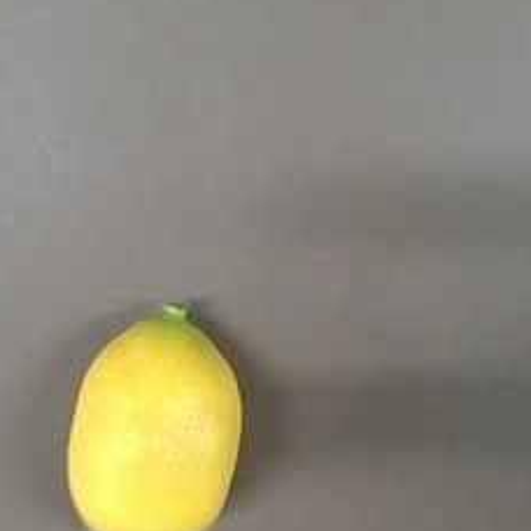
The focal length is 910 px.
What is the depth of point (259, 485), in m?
0.376
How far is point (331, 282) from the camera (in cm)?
36.5
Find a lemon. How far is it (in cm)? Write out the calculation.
Location: (154, 434)
Edge pixels: (74, 418), (241, 446)
Size in pixels = sqrt((241 - 74)^2 + (446 - 418)^2) = 169 px
Physical size: about 6.2 cm
Distance from the camera = focal length * physical size / size in pixels = 910 * 6.2 / 169 = 33.4 cm
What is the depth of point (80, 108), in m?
0.355
